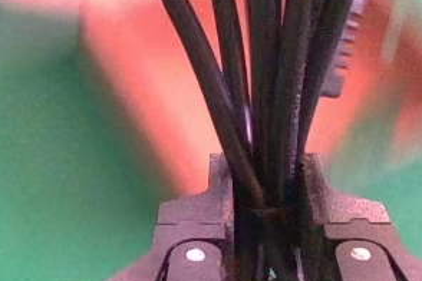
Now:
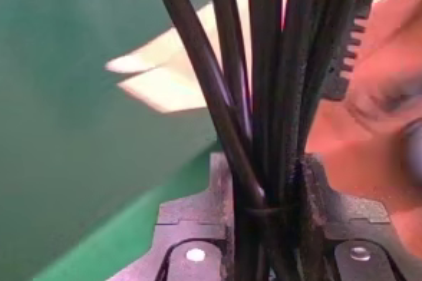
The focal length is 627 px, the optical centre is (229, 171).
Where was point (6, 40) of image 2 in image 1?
out of view
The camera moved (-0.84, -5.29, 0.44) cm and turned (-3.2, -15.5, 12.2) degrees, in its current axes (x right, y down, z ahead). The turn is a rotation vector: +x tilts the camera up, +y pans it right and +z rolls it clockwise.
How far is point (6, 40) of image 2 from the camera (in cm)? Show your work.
In image 1: out of view, so can't triangulate
Estimated depth: about 60.7 cm
